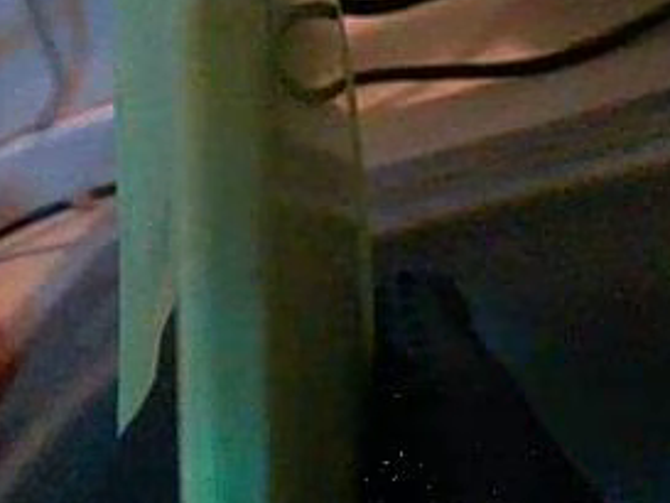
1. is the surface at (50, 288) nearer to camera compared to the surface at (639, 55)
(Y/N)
N.
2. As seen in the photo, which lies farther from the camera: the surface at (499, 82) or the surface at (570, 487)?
surface at (499, 82)
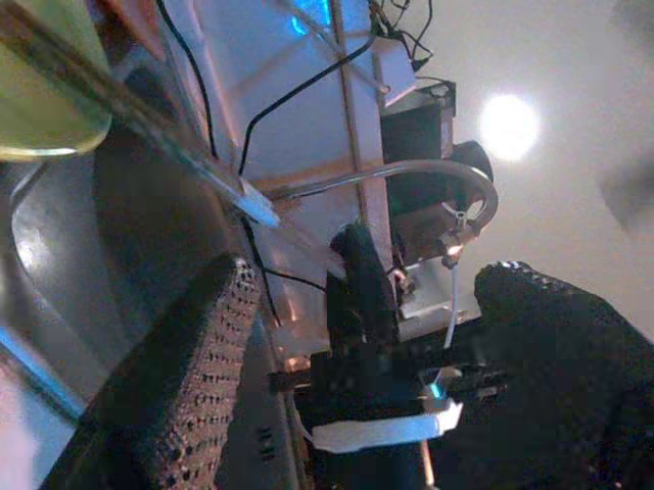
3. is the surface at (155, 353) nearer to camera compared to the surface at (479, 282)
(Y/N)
Y.
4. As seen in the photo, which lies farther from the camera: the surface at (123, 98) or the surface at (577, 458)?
surface at (123, 98)
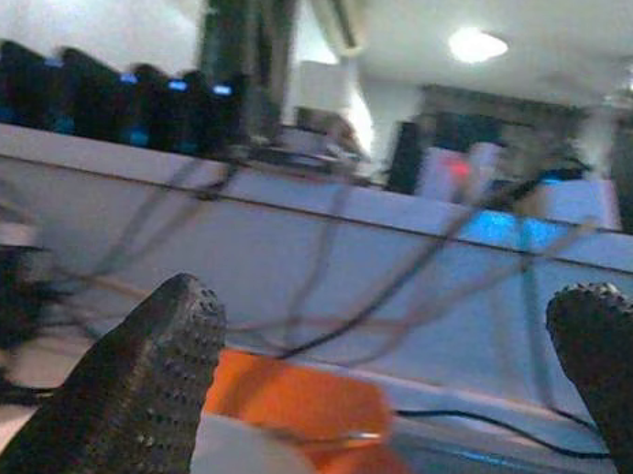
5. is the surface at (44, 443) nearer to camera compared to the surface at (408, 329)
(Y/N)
Y.
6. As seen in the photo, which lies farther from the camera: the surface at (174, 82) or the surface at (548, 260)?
surface at (174, 82)
